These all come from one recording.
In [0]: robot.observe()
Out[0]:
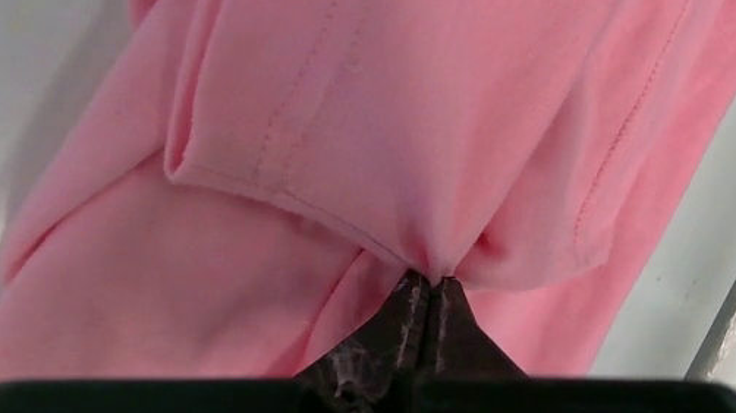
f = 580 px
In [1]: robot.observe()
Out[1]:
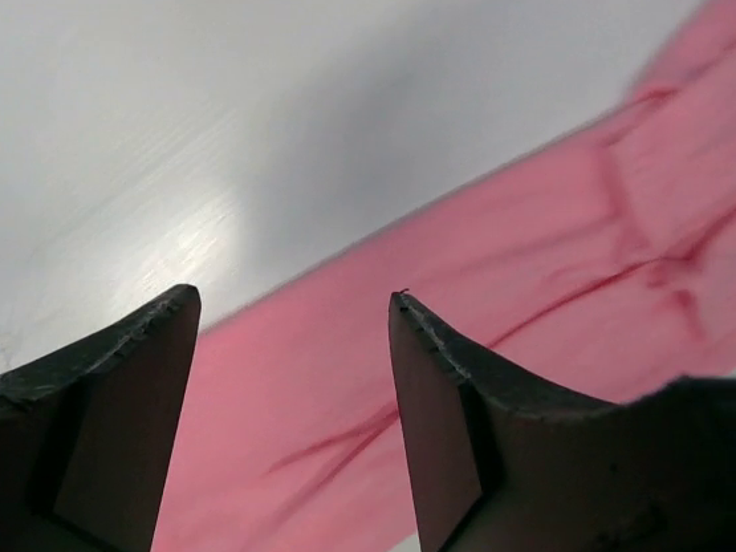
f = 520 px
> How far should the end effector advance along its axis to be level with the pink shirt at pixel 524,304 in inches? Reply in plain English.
The pink shirt at pixel 524,304 is 4.0 inches ahead.
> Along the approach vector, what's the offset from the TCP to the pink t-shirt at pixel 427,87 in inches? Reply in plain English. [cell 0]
0.6 inches in the pointing direction.
